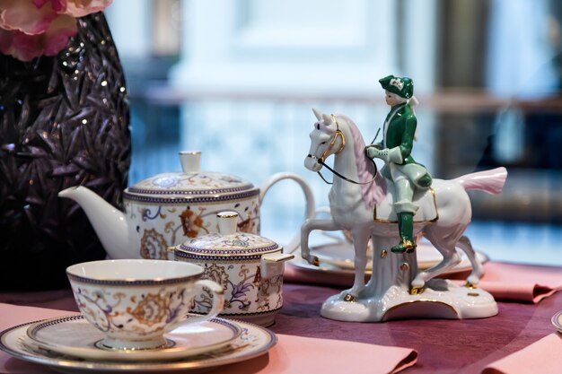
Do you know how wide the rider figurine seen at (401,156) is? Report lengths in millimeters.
Approx. 45 millimeters
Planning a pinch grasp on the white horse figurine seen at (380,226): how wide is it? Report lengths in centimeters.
Approx. 19.0 centimeters
